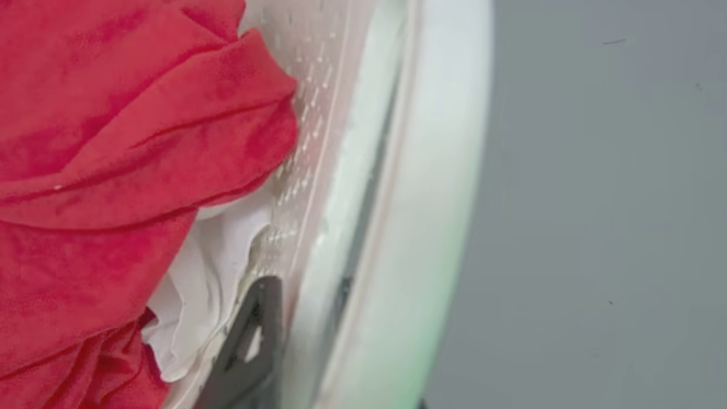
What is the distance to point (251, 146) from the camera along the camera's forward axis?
173 millimetres

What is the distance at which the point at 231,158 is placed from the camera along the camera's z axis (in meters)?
0.169

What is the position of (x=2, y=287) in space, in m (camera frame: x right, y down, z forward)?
(-0.108, 0.024, 0.147)

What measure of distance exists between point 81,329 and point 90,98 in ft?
0.230

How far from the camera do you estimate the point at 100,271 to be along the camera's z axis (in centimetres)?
15.5

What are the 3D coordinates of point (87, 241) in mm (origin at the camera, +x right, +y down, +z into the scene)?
(-84, 11, 155)

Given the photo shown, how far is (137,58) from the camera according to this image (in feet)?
0.535

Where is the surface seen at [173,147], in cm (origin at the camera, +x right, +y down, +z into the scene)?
(-5.8, -1.8, 16.2)

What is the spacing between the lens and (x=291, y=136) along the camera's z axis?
0.180m

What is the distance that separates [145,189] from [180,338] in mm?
59

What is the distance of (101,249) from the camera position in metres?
0.156

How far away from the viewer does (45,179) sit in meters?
0.146

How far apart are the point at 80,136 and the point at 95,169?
1.4 cm

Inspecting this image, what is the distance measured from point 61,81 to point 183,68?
0.128 feet

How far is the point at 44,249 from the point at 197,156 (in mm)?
54

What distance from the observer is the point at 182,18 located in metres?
0.169

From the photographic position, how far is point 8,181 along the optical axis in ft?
0.484
